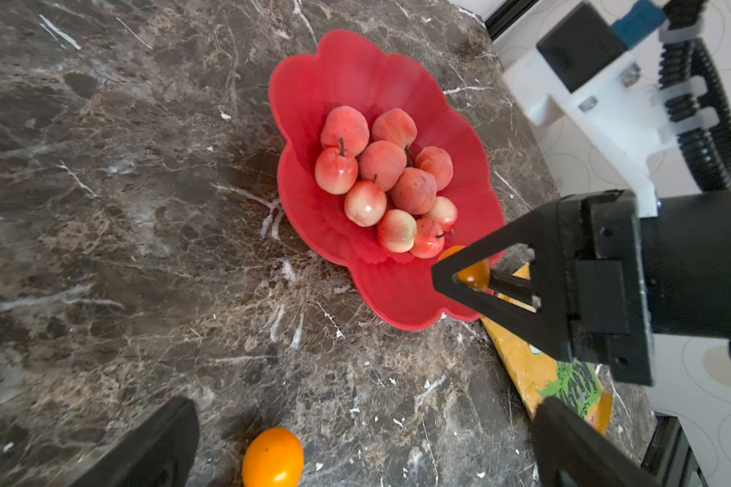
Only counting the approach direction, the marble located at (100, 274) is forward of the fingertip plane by 3.7 in.
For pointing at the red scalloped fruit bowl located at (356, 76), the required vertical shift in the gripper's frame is up.
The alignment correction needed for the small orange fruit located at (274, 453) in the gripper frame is 1.9 in to the left and 3.9 in down.
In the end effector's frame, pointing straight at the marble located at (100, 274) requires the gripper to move down.
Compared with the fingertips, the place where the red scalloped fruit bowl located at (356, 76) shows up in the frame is higher.
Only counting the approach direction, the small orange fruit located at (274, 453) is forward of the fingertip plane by 1.9 in.
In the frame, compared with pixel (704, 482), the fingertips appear higher.
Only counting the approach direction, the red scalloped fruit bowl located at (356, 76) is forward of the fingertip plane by 11.2 in.
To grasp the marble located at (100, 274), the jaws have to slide left.
